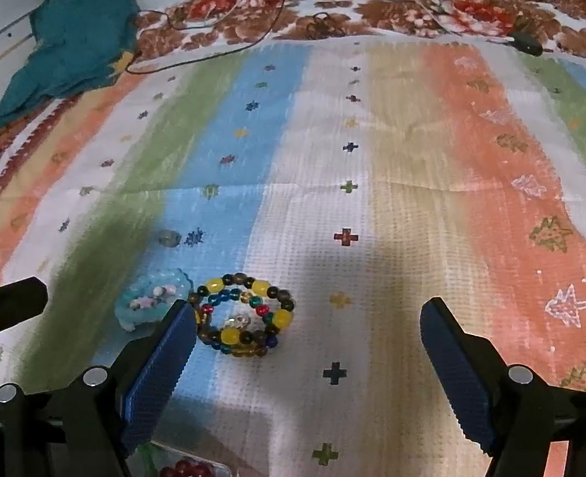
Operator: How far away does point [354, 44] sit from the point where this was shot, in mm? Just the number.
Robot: 559
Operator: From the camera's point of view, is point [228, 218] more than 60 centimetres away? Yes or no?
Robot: no
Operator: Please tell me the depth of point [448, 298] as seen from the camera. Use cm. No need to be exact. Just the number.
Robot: 24
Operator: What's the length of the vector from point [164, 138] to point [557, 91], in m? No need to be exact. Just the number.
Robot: 0.61
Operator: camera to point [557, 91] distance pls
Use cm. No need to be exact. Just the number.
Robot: 40
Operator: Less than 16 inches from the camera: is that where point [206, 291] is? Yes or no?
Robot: yes
